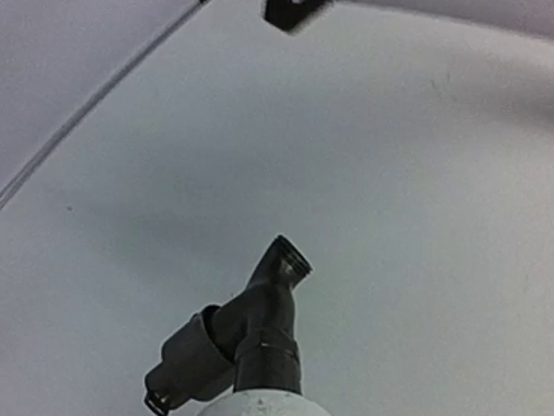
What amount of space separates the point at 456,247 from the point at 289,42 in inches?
16.02

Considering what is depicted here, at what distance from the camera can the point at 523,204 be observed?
45.8cm

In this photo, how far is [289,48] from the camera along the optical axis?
69.7cm

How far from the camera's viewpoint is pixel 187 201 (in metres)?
0.526

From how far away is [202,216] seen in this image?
50.8 centimetres

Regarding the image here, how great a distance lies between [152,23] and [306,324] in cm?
56.1

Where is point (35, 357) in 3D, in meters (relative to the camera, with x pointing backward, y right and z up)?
(-0.425, -0.224, -0.137)

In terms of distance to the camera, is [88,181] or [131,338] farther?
[88,181]

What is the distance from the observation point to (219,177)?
0.542 meters

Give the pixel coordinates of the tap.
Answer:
(249, 329)

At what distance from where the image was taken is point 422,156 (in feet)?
1.703

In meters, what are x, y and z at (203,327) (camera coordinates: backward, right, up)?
(-0.179, -0.026, -0.043)

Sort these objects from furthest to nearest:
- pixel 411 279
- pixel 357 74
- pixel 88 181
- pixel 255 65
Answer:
pixel 255 65, pixel 357 74, pixel 88 181, pixel 411 279

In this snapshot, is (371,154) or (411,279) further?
(371,154)

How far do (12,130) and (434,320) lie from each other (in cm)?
54.0

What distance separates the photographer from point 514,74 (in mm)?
596

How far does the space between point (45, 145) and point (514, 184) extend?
22.58 inches

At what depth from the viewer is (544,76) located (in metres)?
0.587
